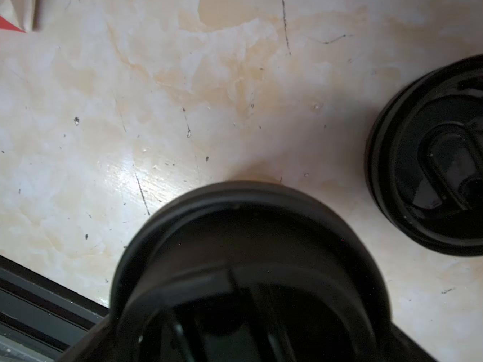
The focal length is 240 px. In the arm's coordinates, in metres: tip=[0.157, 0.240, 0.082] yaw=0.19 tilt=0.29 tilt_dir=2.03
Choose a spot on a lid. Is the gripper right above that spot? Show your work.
Lid: pixel (478, 149)
Going straight down, the gripper lands at: (253, 243)
Error right in the picture ≈ 0.122 m
Error up in the picture ≈ 0.063 m
Picture right, in the arm's axes = (cos(yaw), sin(yaw)) = (cos(0.19), sin(0.19)) = (0.982, 0.189)
Picture up, in the arm's axes = (-sin(yaw), cos(yaw)) = (-0.189, 0.982)
Move = error right × picture right + error up × picture up = 0.122 × (0.982, 0.189) + 0.063 × (-0.189, 0.982) = (0.108, 0.085) m
Target = tip + move = (0.157, 0.240) + (0.108, 0.085) = (0.265, 0.325) m
Length of the move = √(0.108² + 0.085²) = 0.137 m
Lined up (within 0.02 m)? 0.137 ≥ 0.02, so no
